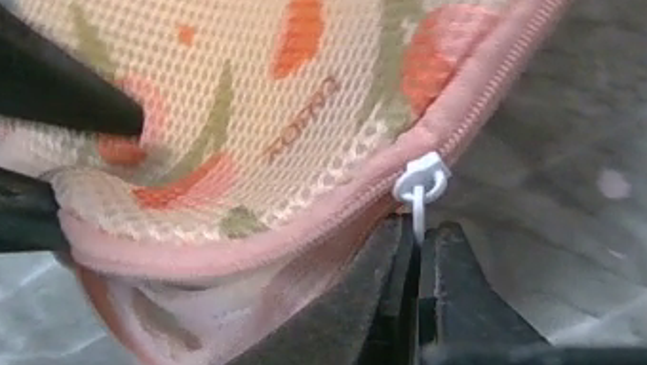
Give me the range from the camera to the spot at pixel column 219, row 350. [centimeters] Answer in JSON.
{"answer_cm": 17.6}
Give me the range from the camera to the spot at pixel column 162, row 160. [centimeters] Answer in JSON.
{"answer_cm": 18.4}
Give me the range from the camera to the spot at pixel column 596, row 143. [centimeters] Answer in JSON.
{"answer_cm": 19.7}
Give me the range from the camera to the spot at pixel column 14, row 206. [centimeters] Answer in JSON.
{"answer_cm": 16.2}
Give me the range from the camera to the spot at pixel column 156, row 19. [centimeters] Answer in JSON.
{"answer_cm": 20.1}
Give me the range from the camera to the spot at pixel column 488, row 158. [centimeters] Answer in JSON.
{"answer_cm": 21.0}
